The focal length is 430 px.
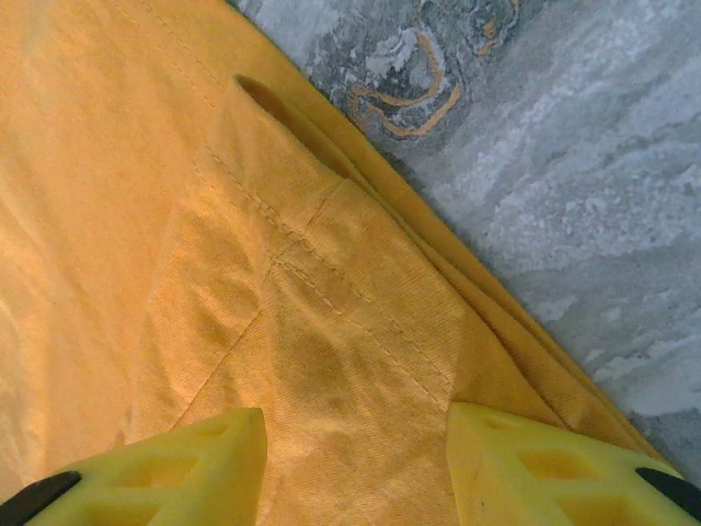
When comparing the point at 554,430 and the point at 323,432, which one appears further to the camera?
the point at 323,432

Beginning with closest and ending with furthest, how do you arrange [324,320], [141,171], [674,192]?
[674,192]
[324,320]
[141,171]

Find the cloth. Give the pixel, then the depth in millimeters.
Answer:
(164, 219), 125 millimeters

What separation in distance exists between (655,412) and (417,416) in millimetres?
44

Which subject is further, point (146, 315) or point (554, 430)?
point (146, 315)

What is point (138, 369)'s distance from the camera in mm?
133

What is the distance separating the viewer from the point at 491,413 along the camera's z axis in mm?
84

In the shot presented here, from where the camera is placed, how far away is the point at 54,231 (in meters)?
0.154

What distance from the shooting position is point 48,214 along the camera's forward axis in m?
0.153

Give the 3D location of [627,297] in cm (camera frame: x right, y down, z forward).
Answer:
(4.8, 0.6, 7.4)

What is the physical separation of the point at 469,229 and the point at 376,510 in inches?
2.86

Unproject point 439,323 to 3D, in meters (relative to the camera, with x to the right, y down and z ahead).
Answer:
(0.018, 0.012, 0.087)

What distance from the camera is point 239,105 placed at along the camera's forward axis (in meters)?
0.096

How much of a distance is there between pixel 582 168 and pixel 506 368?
39mm

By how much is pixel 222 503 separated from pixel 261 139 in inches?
2.79

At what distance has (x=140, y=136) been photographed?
0.402ft

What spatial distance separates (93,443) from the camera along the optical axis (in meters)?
0.173

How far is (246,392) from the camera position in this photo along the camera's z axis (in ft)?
0.378
